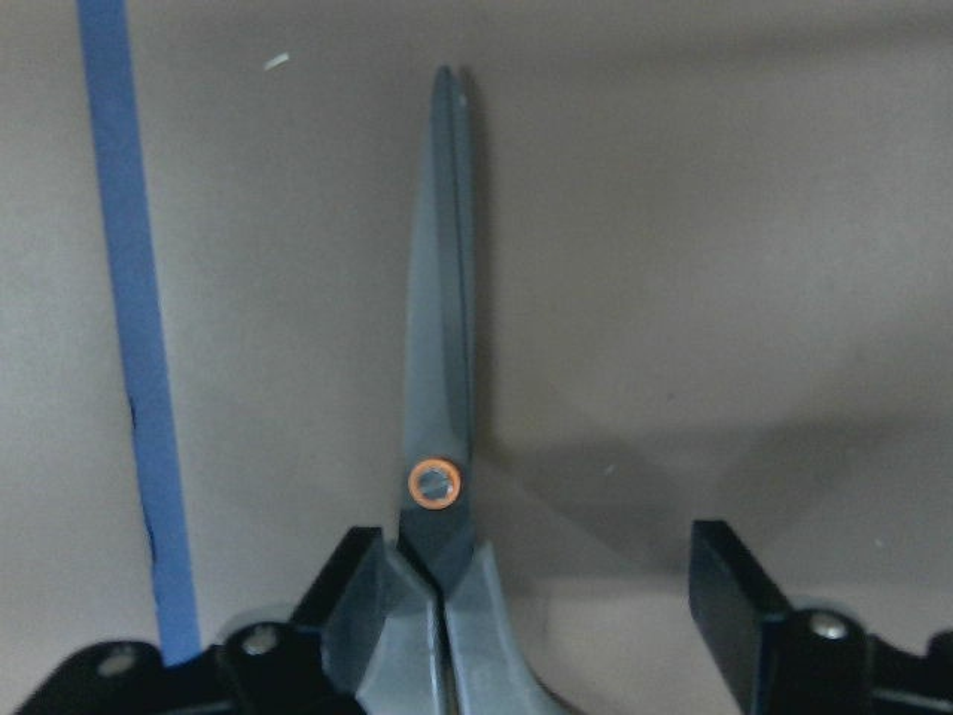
To aim at the scissors located at (441, 341), where should the TCP go, across and up or down? Report lengths in m. Just the number. Positive means right and up.
-0.021, 0.063
